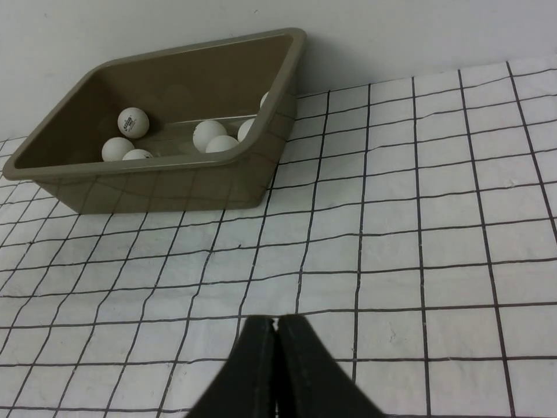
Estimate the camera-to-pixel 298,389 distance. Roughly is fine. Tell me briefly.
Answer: 8 cm from the camera.
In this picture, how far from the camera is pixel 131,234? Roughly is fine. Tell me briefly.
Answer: Looks like 56 cm.
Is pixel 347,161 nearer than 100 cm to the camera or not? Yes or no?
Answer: Yes.
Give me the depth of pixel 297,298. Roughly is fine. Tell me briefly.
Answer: It's 43 cm away.
